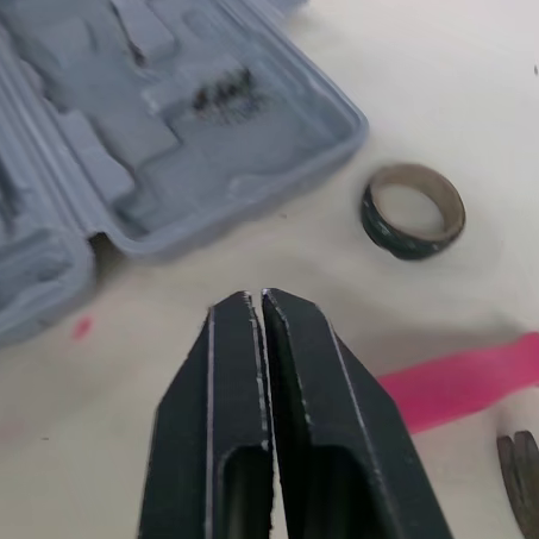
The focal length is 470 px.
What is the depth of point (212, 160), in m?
0.211
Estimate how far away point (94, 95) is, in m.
0.229
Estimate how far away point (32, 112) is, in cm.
21.6
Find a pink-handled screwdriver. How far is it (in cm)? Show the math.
Location: (459, 380)
Endpoints: (482, 349), (499, 400)
Size in the image = √((499 − 482)² + (400 − 349)²) = 54 px
Actual size ≈ 1.8 cm
Depth = focal length × actual size / size in the image = 470 × 1.8 / 54 = 15.7 cm
